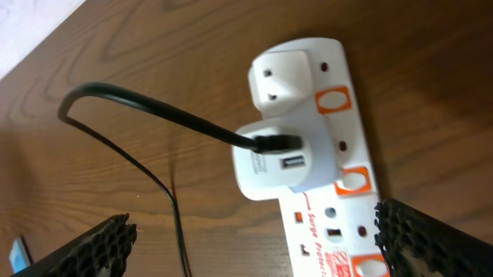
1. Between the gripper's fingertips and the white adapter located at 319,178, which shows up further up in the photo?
The white adapter located at 319,178 is further up in the photo.
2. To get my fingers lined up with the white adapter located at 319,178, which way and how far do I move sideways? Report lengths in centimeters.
4.2 centimeters right, approximately.
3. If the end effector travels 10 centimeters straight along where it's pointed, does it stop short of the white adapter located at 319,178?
no
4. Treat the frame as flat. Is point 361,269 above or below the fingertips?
In the frame, point 361,269 is below the fingertips.
